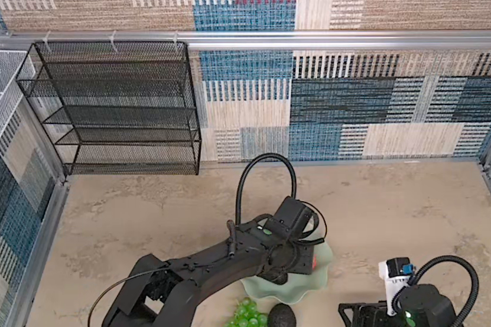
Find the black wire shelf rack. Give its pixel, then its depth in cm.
(109, 108), 113.0 cm
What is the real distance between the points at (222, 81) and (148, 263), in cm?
63.8
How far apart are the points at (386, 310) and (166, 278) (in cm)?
36.7
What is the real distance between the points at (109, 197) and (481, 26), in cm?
96.8
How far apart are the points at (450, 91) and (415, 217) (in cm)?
32.6
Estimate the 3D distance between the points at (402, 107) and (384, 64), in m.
0.146
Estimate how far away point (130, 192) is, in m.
1.188
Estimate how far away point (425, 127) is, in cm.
119.5
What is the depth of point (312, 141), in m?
1.227
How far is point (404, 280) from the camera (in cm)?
72.3
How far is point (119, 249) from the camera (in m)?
1.065
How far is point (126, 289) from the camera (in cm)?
56.2
